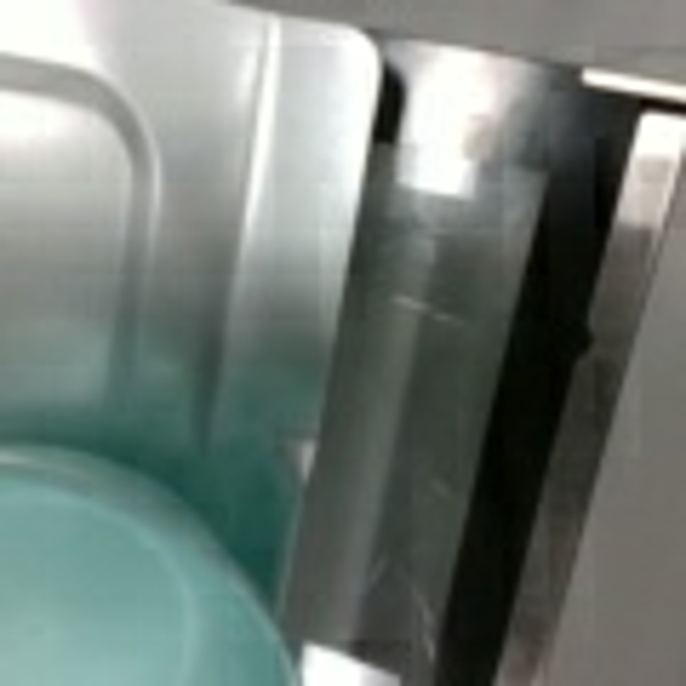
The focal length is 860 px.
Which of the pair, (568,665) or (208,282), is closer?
(208,282)

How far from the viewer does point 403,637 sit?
0.242m

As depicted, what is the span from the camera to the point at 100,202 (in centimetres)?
18.7

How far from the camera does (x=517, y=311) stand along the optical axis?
21.7cm

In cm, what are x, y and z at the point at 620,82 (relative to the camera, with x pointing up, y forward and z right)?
(6.6, 20.2, 5.8)

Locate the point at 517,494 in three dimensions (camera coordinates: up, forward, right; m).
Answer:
(-0.032, 0.226, 0.038)

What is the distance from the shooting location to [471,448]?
0.227m

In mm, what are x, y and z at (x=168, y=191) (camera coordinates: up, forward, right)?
(39, 188, -44)

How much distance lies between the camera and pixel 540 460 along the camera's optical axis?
0.732 ft

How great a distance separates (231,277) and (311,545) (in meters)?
0.086

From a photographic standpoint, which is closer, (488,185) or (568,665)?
(488,185)

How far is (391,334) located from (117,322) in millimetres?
69

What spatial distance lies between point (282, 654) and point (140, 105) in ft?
0.379

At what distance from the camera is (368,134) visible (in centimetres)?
18.6

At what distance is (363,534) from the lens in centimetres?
23.9

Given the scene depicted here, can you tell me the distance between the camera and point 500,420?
223mm

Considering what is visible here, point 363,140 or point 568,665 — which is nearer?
point 363,140

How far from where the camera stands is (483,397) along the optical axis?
0.223 m

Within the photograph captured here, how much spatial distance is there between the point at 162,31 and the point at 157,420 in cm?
8.5

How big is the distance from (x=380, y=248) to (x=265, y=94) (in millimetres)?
51
